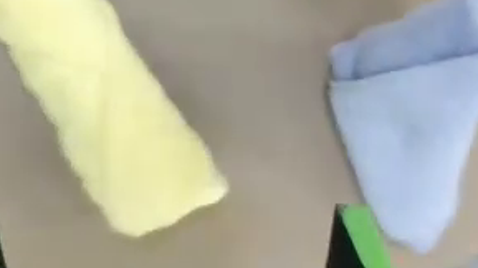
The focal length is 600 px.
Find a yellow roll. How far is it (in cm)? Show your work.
Location: (143, 164)
Edges: (51, 121), (142, 60)
Apparent span = √((142 - 51)² + (121 - 60)²) = 110 px
Real span ≈ 7.8 cm
Distance = focal length × real span / apparent span = 600 × 7.8 / 110 = 42.5 cm
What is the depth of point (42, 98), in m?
0.426
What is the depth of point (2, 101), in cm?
47.5
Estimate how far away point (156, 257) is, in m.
0.479
